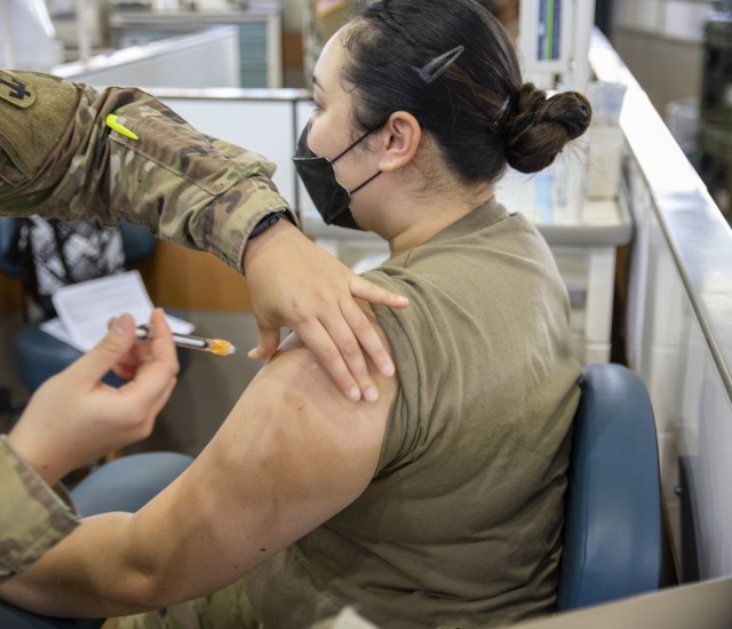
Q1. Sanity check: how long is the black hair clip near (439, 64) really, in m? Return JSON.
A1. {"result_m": 0.06}

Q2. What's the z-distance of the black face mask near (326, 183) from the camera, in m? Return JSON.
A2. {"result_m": 1.90}

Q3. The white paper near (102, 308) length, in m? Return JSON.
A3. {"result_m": 0.33}

